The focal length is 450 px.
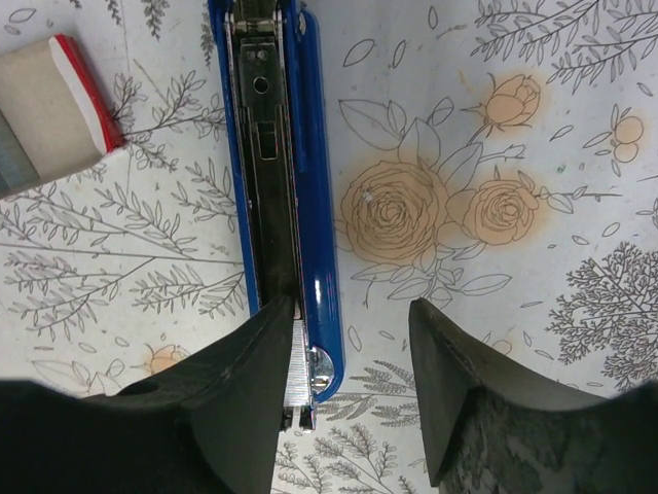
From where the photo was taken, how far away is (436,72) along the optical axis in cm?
14.9

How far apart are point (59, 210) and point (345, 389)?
137 mm

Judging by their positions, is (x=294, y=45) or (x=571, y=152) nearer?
(x=294, y=45)

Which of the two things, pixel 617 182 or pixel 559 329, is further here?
pixel 559 329

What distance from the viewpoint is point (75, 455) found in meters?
0.041

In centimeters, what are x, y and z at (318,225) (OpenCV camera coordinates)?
(-0.4, -0.7, 15.9)

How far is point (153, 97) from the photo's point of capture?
156mm

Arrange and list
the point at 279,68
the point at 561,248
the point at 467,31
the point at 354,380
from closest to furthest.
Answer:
the point at 279,68
the point at 467,31
the point at 561,248
the point at 354,380

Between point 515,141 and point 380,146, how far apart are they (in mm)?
49

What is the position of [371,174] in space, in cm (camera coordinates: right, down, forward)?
(1.6, -2.6, 16.3)

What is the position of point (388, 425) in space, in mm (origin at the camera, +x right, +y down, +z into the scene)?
(28, 83, 205)

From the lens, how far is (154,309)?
0.612ft

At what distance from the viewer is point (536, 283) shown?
0.176 metres

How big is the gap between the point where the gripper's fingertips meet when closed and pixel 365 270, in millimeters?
31

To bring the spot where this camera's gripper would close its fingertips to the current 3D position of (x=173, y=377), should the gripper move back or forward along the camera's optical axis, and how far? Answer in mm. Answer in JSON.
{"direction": "back", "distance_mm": 67}

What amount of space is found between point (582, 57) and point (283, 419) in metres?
0.162

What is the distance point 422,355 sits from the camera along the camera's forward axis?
0.120 m

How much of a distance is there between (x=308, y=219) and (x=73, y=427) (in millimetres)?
118

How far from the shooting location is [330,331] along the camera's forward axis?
0.574 ft

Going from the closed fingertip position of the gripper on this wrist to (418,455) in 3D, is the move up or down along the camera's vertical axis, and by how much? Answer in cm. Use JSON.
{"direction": "down", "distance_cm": 8.1}

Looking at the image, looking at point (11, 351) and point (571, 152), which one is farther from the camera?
point (11, 351)

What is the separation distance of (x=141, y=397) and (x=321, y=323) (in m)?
0.106

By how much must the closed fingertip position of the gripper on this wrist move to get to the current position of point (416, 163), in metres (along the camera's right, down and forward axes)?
(0.025, -0.050, 0.012)

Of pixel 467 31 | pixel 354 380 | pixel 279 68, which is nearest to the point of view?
pixel 279 68

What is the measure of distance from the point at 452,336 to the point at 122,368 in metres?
0.156

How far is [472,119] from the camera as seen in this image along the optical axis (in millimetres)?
154

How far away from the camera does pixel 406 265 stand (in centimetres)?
17.5
